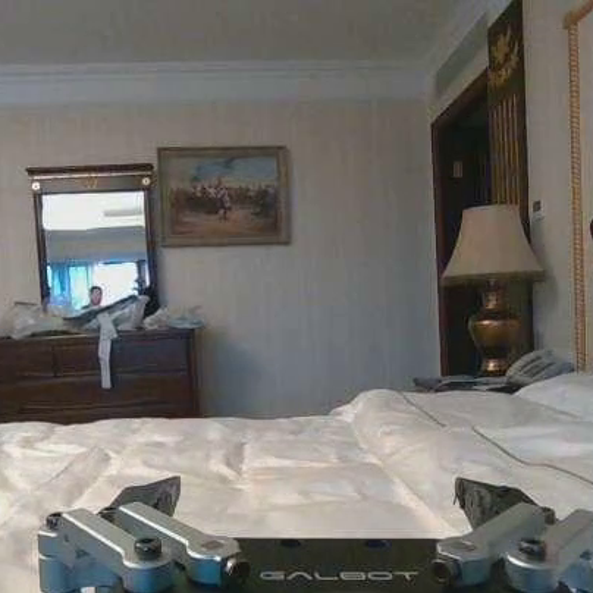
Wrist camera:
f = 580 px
[request] Quick check: width of the painting at [225, 194]? In metres, please. Round it.
[reply] I'd say 0.8 m.
